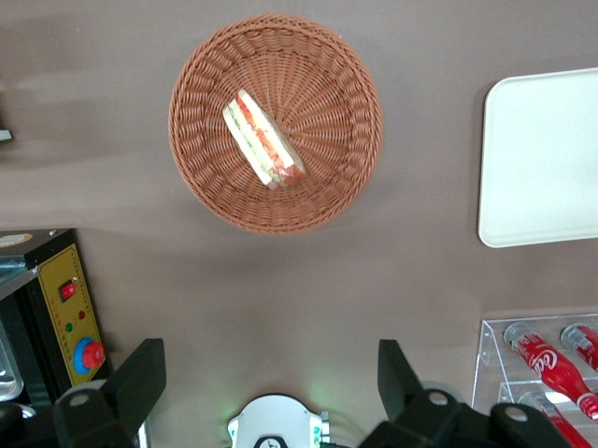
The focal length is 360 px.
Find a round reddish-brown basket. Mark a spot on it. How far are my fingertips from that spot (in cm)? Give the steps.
Where the fingertips would meet: at (274, 344), depth ≈ 16.3 cm
Round reddish-brown basket: at (206, 178), depth ≈ 54.1 cm
Forward = object depth - fingertip depth = 54.1 - 16.3 = 37.8 cm
Right of the fingertips ≈ -12.9 cm
Down from the fingertips ≈ -12.7 cm
Total distance = sqrt(forward^2 + right^2 + down^2) = sqrt(37.8^2 + (-12.9)^2 + (-12.7)^2) = 41.9 cm
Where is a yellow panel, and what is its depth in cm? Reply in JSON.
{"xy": [65, 309], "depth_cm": 56.4}
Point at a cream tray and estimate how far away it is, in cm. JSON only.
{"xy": [542, 159], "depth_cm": 56.4}
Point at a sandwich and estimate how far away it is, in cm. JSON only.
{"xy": [263, 142], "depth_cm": 45.7}
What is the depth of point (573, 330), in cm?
66.1
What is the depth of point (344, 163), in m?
0.548
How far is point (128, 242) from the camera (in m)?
0.607
